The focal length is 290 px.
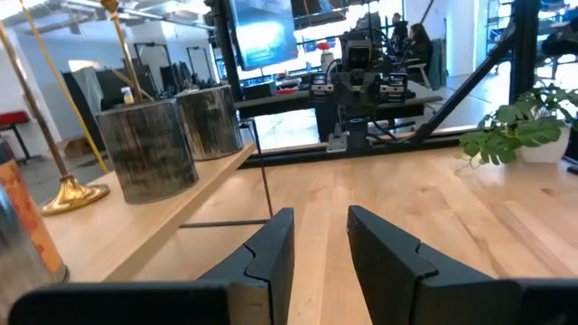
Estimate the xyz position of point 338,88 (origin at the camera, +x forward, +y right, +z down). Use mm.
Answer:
(546, 87, -143)

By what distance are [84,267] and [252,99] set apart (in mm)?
1000

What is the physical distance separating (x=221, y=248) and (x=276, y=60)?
97.8 cm

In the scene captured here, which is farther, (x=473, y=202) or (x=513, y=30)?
(x=513, y=30)

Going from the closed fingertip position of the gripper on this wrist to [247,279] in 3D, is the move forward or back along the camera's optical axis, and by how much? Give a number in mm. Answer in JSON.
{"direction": "back", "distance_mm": 51}

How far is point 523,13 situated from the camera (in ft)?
1.911

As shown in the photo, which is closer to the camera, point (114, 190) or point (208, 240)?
point (114, 190)

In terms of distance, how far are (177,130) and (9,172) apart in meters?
0.140

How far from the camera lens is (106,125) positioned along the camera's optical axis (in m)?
0.254

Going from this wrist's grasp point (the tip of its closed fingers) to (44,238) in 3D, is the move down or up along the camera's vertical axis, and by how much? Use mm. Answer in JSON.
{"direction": "down", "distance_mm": 23}

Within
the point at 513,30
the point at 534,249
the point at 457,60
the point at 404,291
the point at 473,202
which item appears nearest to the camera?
the point at 404,291

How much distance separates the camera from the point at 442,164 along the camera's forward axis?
1.997 ft

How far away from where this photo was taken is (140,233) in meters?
0.219

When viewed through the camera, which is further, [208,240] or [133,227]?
[208,240]

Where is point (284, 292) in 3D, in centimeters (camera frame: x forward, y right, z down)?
(7.7, -0.2, 3.3)

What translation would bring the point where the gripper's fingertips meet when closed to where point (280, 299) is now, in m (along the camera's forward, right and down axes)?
(-0.039, -0.013, 0.013)

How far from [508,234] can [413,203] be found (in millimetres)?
138

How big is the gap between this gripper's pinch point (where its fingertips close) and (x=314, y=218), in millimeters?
392

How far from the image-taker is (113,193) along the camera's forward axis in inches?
12.70

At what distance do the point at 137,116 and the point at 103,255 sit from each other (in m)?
0.118

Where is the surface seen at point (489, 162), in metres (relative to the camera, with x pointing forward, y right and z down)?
(0.540, 0.368, -0.006)

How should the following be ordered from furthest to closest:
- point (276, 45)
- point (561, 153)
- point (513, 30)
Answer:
point (276, 45) > point (513, 30) > point (561, 153)

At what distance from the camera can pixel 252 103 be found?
1.113m

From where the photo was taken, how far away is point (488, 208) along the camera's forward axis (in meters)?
0.430

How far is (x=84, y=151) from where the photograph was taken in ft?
16.271

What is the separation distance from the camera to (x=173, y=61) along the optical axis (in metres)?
4.478

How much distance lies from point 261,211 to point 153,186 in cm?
29.5
